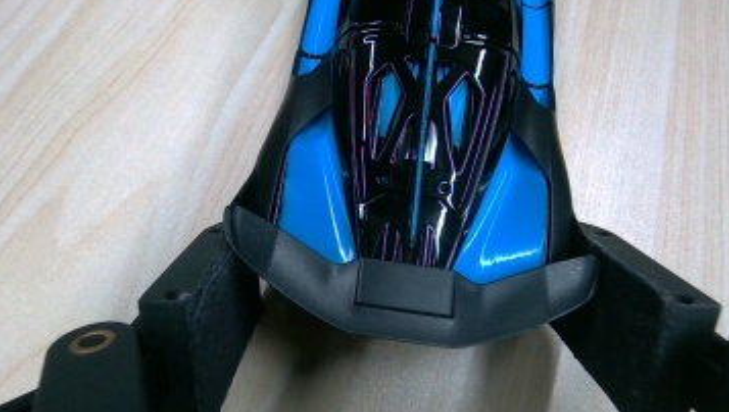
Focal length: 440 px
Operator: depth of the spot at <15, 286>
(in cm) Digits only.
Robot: 10.8
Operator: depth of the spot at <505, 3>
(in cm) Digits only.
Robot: 9.0
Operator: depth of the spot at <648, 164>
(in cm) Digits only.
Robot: 12.5
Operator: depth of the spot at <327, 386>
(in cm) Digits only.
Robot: 10.0
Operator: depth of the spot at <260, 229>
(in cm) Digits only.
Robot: 7.3
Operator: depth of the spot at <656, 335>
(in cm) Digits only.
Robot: 6.4
